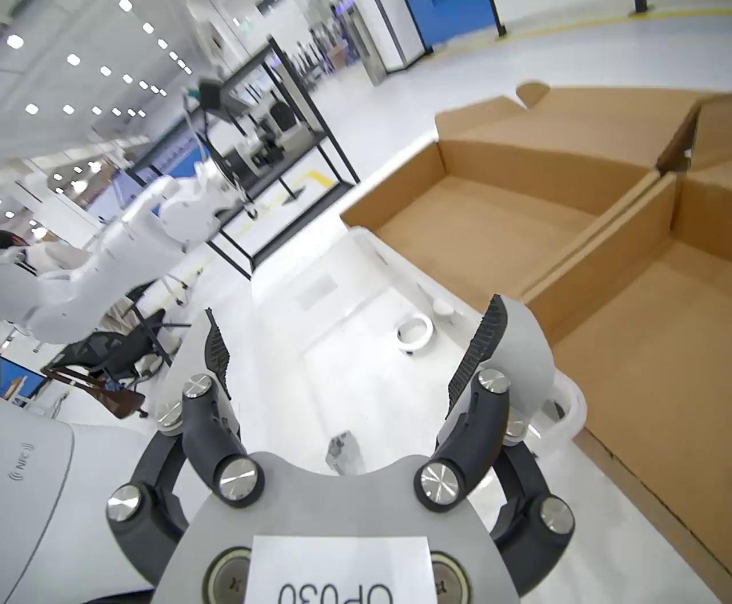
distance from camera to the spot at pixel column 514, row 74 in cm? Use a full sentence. Along the camera's viewing axis, the spot at pixel column 514, row 74 is 212.3 cm out.
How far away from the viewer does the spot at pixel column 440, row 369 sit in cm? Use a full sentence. Along the camera's viewing axis, the spot at pixel column 440, row 369 is 28.3 cm out.
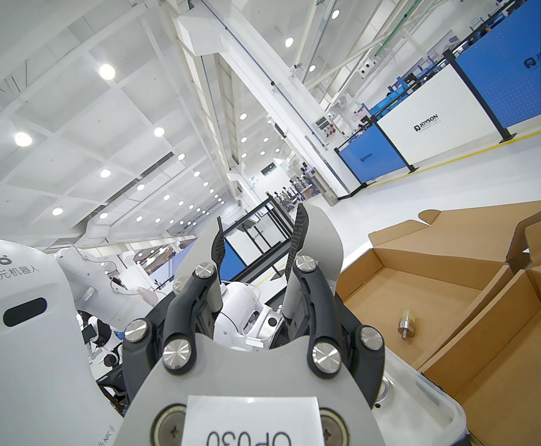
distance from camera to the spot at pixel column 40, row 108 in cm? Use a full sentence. Along the camera's viewing axis, the spot at pixel column 40, row 108 is 228.1 cm out.
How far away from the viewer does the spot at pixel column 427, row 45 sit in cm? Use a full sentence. Along the camera's viewing axis, the spot at pixel column 427, row 45 is 293.4 cm out.
